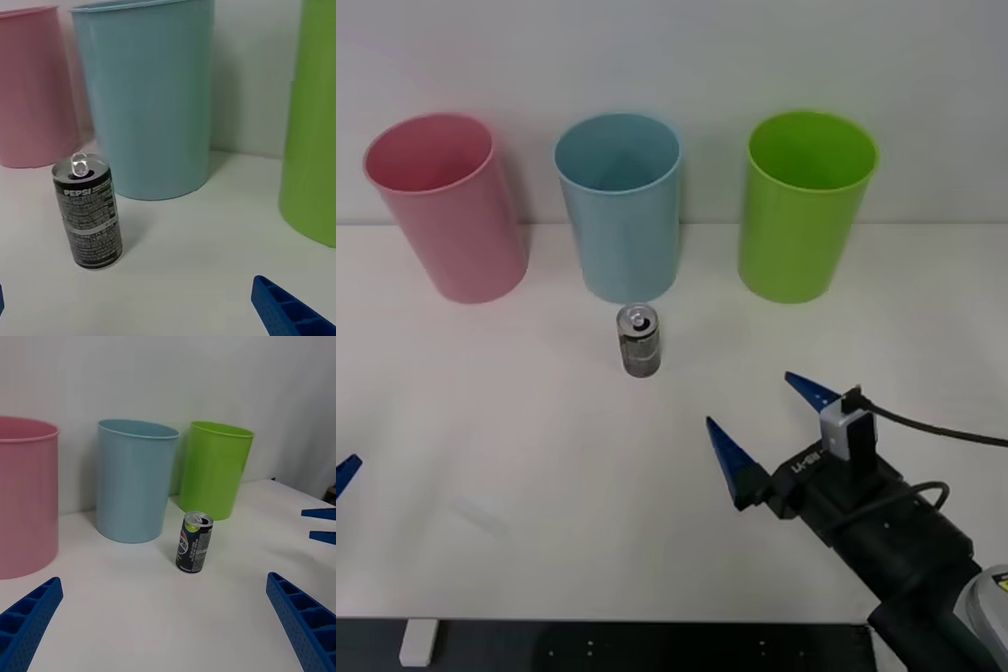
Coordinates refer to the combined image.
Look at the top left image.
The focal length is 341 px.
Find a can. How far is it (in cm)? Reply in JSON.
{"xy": [89, 212], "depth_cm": 29.9}
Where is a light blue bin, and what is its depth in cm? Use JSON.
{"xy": [147, 97], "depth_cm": 36.0}
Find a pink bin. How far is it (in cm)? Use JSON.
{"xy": [17, 89], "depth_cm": 48.2}
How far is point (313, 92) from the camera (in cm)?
28.2
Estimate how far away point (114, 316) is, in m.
0.286
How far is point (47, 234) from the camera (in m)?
0.394
